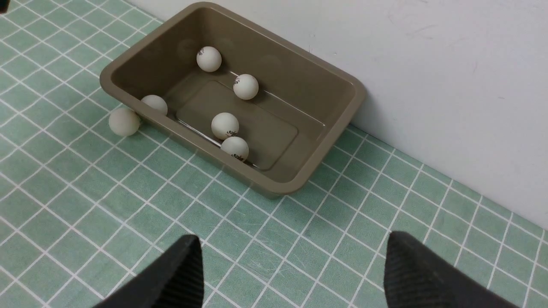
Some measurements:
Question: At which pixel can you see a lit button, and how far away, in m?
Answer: no lit button visible

Question: Point to any table tennis balls, then give the depth in m.
Answer: [225, 125], 0.56 m

Question: I'm trying to figure out if point [113, 45] or point [19, 192] is closer to the camera. Which?
Answer: point [19, 192]

Question: When you look at this picture and think about how far things are from the camera, which would you say is nearer, point [248, 57] or point [439, 270]?
Answer: point [439, 270]

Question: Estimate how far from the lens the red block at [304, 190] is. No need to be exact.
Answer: red block not visible

